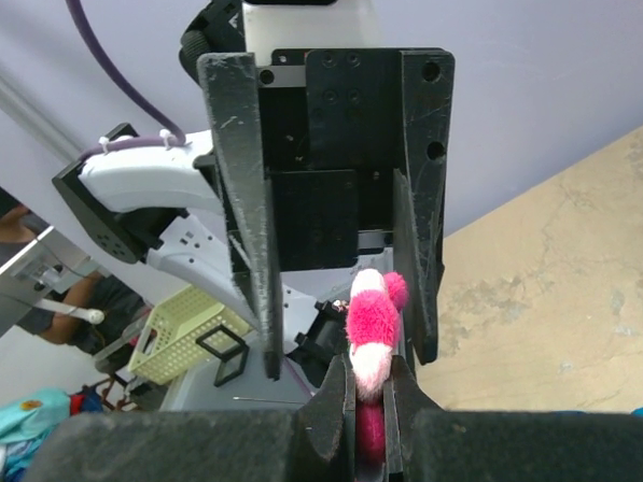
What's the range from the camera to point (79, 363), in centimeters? approx. 265.2 cm
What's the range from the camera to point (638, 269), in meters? approx. 0.483 m
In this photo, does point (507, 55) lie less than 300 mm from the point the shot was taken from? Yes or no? no
